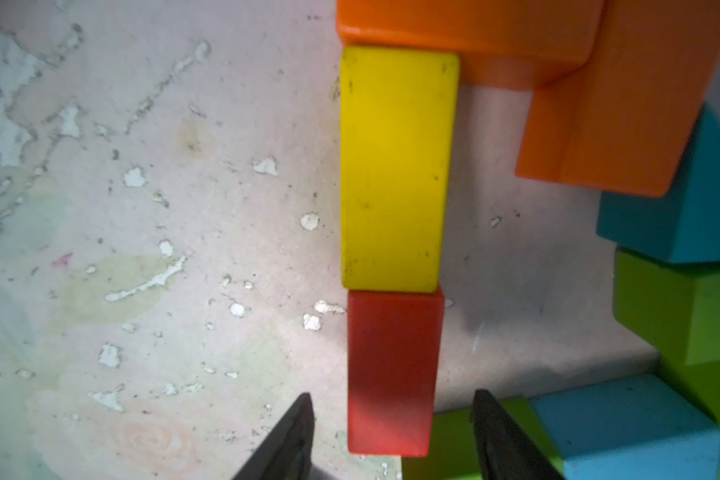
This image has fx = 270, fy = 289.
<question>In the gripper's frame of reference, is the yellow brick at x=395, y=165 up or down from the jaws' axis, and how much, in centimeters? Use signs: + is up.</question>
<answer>7.3</answer>
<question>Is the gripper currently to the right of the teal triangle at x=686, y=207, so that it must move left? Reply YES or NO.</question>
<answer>NO.</answer>
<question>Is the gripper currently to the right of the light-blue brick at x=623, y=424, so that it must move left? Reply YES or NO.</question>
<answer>NO.</answer>
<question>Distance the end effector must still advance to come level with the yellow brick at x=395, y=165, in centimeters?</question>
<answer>1.0</answer>
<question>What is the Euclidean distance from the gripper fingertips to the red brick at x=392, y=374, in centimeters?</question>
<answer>1.4</answer>
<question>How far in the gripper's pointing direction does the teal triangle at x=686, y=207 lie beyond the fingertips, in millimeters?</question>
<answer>7</answer>
